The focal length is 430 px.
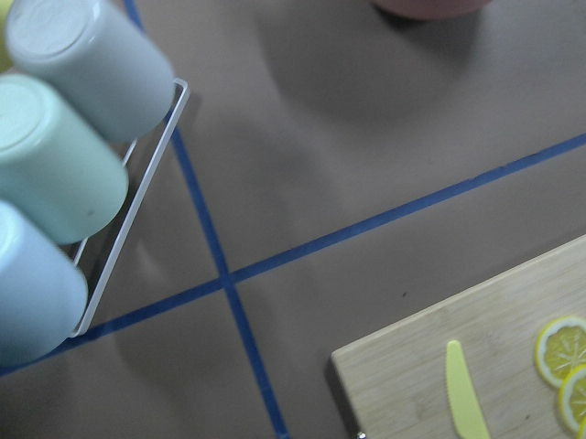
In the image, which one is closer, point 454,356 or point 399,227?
point 454,356

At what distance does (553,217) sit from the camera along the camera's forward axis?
384mm

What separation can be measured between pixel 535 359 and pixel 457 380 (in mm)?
67

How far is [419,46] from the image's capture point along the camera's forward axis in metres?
0.406

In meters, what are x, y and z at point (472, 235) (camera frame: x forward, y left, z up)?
(0.379, -0.159, -0.012)

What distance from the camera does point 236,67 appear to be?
0.395 meters

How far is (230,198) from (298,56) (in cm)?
14.9

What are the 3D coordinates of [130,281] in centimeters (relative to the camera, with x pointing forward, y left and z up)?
(36.0, 13.8, -5.0)

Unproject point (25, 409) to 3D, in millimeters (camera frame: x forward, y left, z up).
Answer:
(339, 215, -150)

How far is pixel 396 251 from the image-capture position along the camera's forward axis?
374 mm

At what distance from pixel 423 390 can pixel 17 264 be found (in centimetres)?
29.8

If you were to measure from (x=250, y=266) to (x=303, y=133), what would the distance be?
0.424ft

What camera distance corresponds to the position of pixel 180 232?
36.9 cm

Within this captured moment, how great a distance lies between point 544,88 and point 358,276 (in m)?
0.255

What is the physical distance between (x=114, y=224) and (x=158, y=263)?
51mm

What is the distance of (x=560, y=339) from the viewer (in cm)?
34.8

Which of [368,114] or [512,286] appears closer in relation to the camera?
[512,286]

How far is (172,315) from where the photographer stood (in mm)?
357

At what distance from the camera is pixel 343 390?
1.157 ft

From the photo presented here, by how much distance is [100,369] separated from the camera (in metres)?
0.347

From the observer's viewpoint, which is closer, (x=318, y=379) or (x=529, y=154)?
(x=318, y=379)
